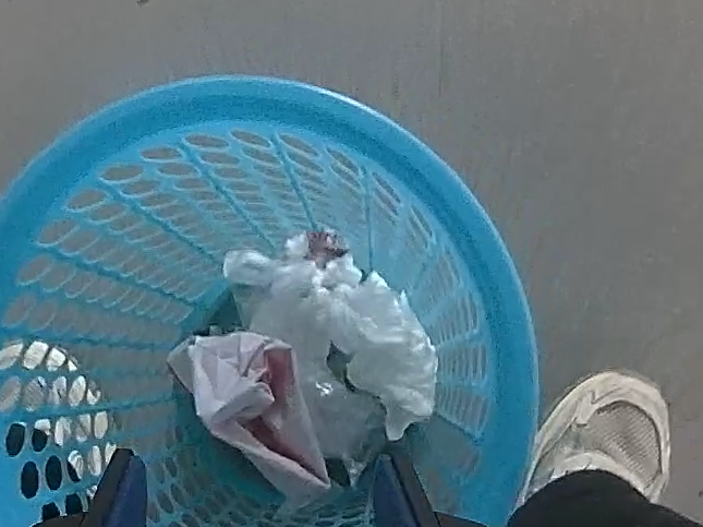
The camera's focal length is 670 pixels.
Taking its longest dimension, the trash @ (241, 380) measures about 12.1 centimeters.
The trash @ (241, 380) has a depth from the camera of 39.6 centimeters.
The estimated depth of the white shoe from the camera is 38.6 centimeters.
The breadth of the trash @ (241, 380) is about 5.8 centimeters.
